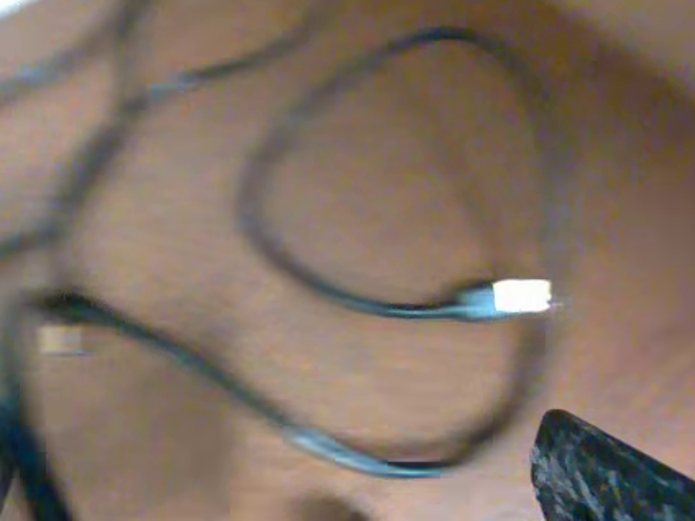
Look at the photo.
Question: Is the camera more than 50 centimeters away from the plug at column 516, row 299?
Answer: nope

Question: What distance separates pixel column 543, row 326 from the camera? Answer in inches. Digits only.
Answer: 9.4

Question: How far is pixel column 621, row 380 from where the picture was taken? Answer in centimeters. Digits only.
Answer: 23.0

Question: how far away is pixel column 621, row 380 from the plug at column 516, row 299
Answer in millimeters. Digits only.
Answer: 50

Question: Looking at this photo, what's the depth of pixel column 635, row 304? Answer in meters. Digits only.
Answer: 0.246

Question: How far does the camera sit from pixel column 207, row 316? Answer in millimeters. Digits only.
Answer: 237

